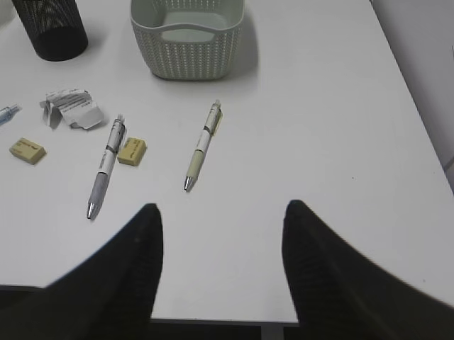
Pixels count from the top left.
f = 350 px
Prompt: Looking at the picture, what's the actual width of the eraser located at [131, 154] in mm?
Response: 24 millimeters

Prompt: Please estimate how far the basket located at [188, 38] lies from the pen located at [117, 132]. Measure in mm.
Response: 156 millimeters

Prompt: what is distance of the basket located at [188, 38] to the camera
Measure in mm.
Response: 461 millimeters

